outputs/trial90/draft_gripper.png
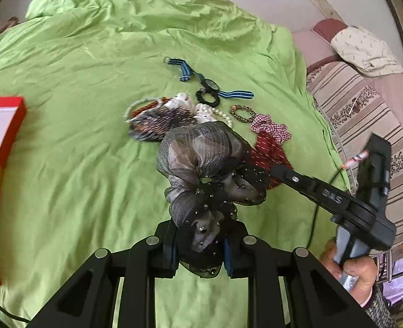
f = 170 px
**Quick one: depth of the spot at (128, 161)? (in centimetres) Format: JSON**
{"value_cm": 20.6}

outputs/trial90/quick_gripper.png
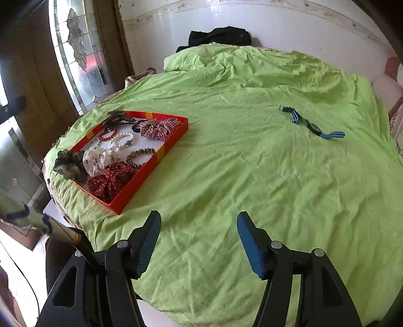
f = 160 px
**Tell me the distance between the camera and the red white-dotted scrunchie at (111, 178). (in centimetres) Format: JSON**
{"value_cm": 22.2}

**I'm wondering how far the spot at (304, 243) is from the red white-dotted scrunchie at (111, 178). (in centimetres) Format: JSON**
{"value_cm": 31.1}

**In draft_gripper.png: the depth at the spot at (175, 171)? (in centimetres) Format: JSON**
{"value_cm": 9.6}

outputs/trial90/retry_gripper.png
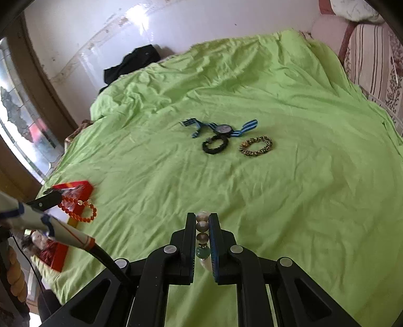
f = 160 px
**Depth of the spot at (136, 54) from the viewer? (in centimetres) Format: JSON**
{"value_cm": 63.0}

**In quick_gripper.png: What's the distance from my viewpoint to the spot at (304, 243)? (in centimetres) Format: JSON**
{"value_cm": 16.1}

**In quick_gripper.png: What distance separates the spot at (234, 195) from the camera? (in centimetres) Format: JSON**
{"value_cm": 23.4}

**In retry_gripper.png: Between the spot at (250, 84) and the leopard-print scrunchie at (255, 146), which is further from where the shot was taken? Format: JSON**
{"value": "spot at (250, 84)"}

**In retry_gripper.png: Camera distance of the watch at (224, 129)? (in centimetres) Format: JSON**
{"value_cm": 36.2}

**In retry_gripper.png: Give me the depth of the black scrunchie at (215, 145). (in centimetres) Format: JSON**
{"value_cm": 34.0}

